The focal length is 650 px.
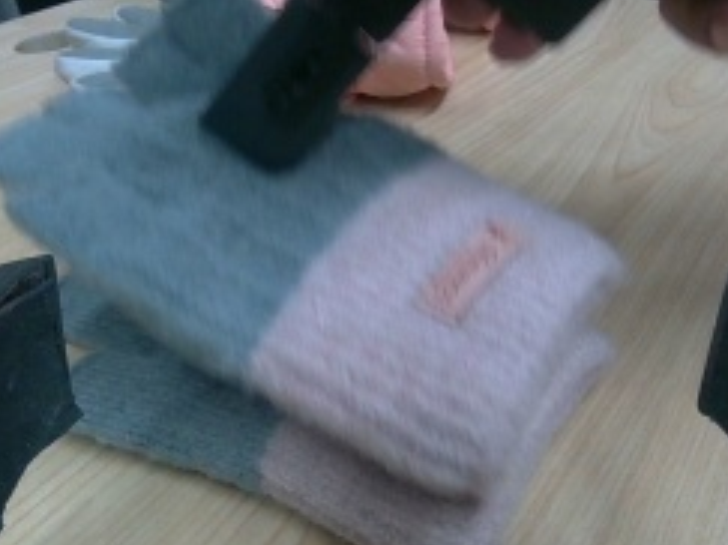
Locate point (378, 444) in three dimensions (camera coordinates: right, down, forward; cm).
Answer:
(0.3, 3.3, 12.5)

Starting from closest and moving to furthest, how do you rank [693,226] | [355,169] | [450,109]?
[355,169] < [693,226] < [450,109]

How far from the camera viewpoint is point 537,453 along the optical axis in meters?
0.151

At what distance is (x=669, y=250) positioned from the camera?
0.718 ft

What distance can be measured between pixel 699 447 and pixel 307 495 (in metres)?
0.092

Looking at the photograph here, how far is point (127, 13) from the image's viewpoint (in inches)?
14.14

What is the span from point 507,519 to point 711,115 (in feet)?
0.768

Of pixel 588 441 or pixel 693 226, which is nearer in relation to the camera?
pixel 588 441

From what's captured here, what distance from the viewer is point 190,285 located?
13.3 centimetres

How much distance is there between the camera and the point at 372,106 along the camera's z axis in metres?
0.316

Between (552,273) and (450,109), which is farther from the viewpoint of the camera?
(450,109)

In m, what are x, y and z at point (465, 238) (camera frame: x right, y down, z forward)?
(0.022, -0.008, 0.142)

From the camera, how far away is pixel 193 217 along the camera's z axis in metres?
0.140

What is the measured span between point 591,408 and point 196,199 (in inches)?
4.31

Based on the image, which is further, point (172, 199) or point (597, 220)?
point (597, 220)

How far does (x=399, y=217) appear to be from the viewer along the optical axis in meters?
0.144

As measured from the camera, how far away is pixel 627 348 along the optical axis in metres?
0.183

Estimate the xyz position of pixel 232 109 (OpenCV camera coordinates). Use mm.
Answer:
(-30, -37, 144)

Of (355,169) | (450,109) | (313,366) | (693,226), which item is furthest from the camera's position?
(450,109)

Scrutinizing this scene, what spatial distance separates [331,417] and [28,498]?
8.0 centimetres

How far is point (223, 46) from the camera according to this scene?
0.535 ft

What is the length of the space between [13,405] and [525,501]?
114mm

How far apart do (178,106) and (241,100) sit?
0.024 meters
